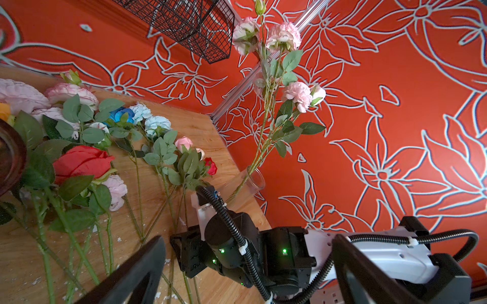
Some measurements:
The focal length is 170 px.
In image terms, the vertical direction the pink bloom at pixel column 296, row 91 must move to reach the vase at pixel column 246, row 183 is down.
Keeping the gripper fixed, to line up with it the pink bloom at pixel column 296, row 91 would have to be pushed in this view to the left.
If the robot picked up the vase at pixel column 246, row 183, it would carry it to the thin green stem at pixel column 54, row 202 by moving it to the left in the frame.
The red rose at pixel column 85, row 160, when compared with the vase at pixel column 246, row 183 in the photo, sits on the left.
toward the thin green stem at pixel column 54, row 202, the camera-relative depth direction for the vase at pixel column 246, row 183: closer
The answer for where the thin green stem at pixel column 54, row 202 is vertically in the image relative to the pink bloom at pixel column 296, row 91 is down.
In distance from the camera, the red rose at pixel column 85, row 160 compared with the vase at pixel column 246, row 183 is closer.
